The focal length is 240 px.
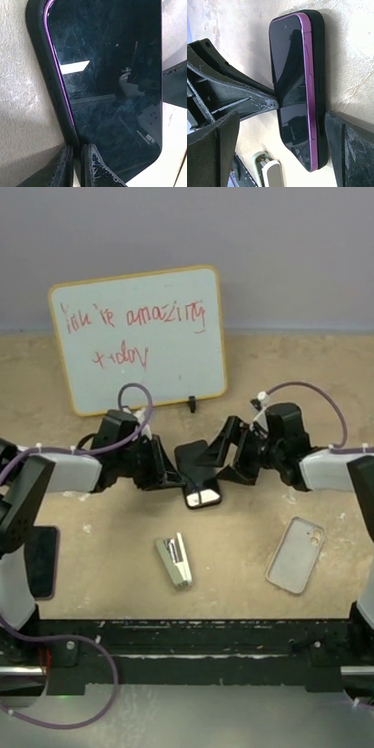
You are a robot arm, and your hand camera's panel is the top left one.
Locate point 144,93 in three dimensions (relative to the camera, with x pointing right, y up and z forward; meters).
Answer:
(0.033, 0.000, 0.157)

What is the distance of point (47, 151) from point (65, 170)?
0.127ft

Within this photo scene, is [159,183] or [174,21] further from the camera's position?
[159,183]

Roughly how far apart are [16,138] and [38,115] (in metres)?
0.017

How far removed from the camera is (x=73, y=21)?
112 mm

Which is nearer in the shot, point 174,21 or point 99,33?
point 99,33

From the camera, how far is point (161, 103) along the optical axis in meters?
0.173

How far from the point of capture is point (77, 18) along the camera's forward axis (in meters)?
0.113

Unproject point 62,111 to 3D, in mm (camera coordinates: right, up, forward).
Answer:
(-16, -10, 130)

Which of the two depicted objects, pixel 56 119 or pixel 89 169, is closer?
pixel 89 169

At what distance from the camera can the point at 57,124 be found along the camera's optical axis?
5.53 inches

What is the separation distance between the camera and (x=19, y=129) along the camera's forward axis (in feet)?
0.399

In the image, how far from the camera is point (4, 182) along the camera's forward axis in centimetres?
12.2

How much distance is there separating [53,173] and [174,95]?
0.131 metres

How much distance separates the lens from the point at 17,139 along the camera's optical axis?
0.122 meters

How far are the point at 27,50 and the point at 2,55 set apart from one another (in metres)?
0.013

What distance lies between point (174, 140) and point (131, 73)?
0.172 m

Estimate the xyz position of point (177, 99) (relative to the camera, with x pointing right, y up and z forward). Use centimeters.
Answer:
(6.7, -0.5, 19.5)

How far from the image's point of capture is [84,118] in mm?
135

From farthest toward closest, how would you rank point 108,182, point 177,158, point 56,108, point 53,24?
point 177,158, point 56,108, point 53,24, point 108,182

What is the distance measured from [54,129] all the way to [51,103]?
1.7 cm

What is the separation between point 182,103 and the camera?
19.7cm

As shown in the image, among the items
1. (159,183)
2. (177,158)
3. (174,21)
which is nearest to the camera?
(174,21)
